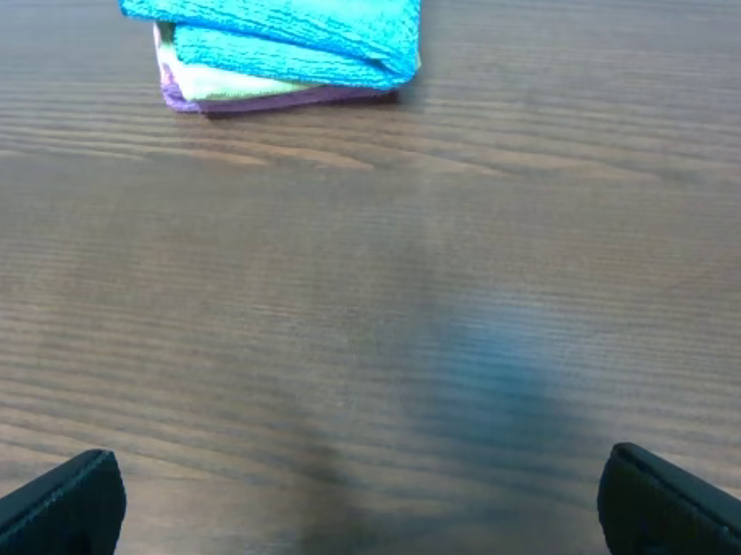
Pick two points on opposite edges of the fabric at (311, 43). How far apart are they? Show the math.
Physical span ≈ 13.2 cm
Endpoints: (175, 43), (417, 43)
Span in the image = 417 - 175 = 242 px
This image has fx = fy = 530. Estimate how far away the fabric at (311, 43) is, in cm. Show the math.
Distance = focal length × physical span / span in the image = 530 × 13.2 / 242 = 28.9 cm
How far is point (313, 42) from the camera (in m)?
0.28
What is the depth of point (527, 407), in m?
0.21
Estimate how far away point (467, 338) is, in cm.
23.1
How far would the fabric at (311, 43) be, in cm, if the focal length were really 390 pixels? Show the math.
Distance = focal length × physical span / span in the image = 390 × 13.2 / 242 = 21.3 cm
